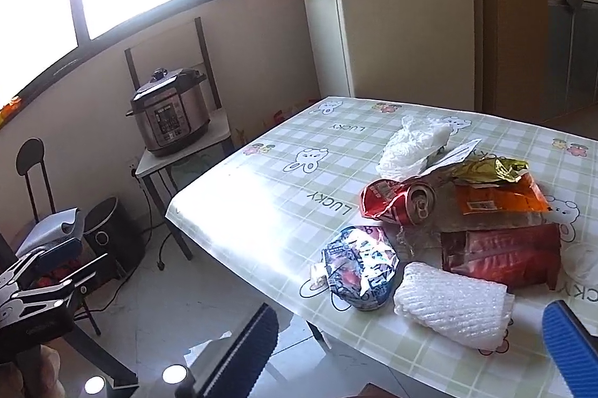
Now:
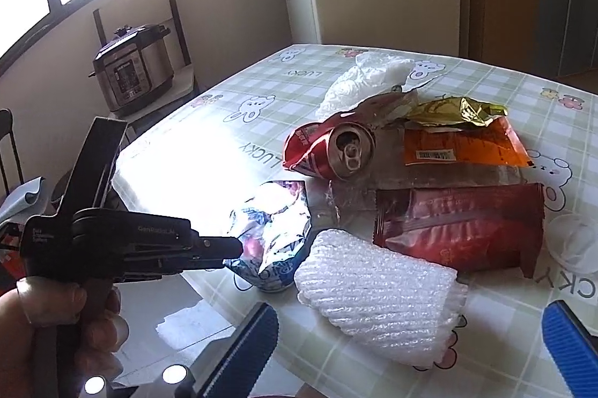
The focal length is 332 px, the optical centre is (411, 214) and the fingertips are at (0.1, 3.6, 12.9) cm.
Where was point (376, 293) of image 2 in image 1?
[458, 301]
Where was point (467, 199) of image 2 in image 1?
[508, 237]
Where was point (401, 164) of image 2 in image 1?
[457, 213]
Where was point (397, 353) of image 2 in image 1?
[475, 340]
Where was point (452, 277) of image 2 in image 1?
[504, 289]
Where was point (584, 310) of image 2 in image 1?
[591, 310]
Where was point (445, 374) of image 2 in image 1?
[503, 356]
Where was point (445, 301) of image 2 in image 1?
[503, 305]
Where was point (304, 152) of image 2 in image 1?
[386, 205]
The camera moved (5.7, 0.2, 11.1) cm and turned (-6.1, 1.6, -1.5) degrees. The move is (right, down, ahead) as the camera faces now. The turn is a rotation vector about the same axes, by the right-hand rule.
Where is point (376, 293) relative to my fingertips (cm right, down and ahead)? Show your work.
Same point in image 1: (458, 301)
Lens distortion: small
Without the rotation = (458, 301) rotated by (6.1, -1.6, 1.5) degrees = (446, 265)
Shift in x = 446 - 376 = 70 px
Pixels from centre = 446 - 411 = 35 px
Depth = (focal length * move right - pixels from centre * move ahead) / shift = (332 * 5.7 - 35 * 11.1) / 70 = (1892.4 - 388.5) / 70 = 1503.9 / 70 = 21.5 cm
Right of the camera = (x - centre x) * depth / focal length = (376 - 411) * 21.5 / 332 = -2.3 cm
Down from the camera = (y - centre y) * depth / focal length = (293 - 214) * 21.5 / 332 = 5.1 cm
From the fingertips = (right, down, depth) - fingertips = (-2.3, 5.1, 21.5) - (0.1, 3.6, 12.9) = (-2.4, 1.5, 8.6) cm
Would the fingertips close on that exact spot? no
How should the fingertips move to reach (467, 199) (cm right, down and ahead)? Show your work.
Same point in image 1: (508, 237)
Lens distortion: too large to triangulate
Estimated depth ~ 27.2 cm
Right of the camera = (x - centre x) * depth / focal length = (467 - 411) * 27.2 / 332 = 4.6 cm
Down from the camera = (y - centre y) * depth / focal length = (199 - 214) * 27.2 / 332 = -1.2 cm
From the fingertips = (right, down, depth) - fingertips = (4.6, -1.2, 27.2) - (0.1, 3.6, 12.9) = (4.5, -4.8, 14.3) cm
Would the fingertips close on that exact spot? no
